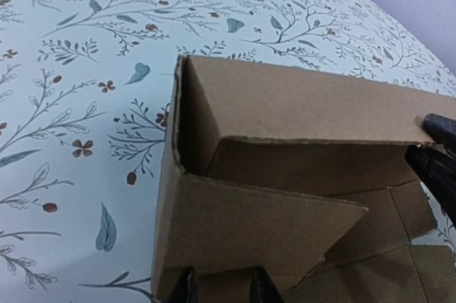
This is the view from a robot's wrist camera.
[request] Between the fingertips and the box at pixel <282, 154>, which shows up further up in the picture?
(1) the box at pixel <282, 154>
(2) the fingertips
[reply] (1)
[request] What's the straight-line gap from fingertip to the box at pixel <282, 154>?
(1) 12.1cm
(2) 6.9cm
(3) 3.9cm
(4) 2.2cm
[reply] (2)
